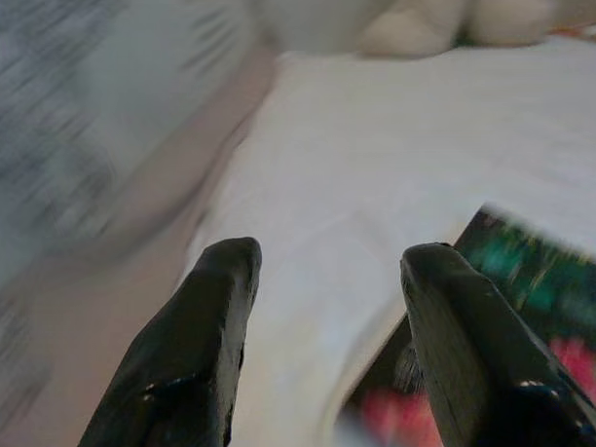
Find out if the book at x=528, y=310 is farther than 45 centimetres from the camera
No
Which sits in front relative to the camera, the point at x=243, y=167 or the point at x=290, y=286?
The point at x=290, y=286
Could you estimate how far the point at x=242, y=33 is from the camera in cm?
About 81.8 centimetres
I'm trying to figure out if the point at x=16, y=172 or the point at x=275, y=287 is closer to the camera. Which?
The point at x=16, y=172
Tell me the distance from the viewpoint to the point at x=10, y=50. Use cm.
About 23.5 centimetres
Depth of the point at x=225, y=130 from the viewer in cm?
About 57.9 centimetres
